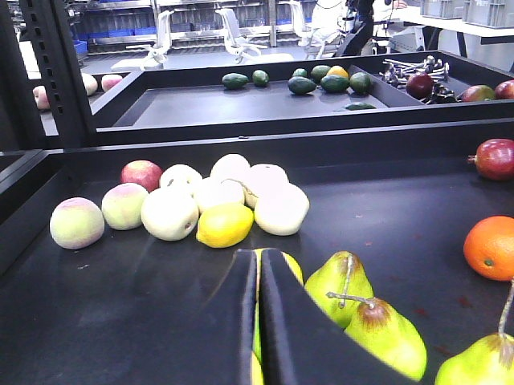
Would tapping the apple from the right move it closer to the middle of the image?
No

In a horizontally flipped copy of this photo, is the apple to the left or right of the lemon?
Right

